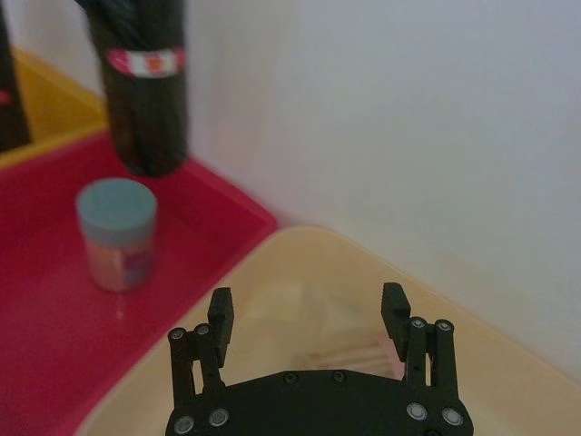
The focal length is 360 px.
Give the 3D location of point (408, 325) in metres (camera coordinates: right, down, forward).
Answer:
(0.048, 0.045, 0.148)

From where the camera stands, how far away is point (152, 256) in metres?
0.28

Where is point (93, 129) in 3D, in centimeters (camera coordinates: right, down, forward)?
(-17.1, -7.6, 30.6)

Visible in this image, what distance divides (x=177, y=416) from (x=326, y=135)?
0.20m

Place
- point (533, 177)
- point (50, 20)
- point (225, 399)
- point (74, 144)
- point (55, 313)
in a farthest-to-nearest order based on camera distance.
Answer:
point (50, 20) → point (74, 144) → point (55, 313) → point (533, 177) → point (225, 399)

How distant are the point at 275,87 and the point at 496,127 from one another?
149 millimetres

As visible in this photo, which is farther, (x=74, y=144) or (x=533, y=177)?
(x=74, y=144)

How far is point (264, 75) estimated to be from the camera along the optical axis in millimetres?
262

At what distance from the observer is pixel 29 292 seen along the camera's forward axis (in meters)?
0.26

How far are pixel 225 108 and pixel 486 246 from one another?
0.22 metres

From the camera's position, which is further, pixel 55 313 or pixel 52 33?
pixel 52 33

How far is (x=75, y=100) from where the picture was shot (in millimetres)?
319

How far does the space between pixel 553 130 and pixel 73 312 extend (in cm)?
32.5

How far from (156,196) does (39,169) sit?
0.308 feet

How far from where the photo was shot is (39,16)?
0.32 metres

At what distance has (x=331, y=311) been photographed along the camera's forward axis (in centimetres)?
31.5

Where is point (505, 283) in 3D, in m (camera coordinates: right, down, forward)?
(0.144, 0.045, 0.239)

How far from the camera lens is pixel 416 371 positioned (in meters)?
0.12

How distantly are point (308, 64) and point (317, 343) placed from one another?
0.708 ft

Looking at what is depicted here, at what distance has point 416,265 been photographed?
0.27 metres

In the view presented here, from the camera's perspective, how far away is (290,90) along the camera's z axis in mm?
256

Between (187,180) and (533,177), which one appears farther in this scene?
(187,180)

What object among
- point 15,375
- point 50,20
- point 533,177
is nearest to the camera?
point 533,177
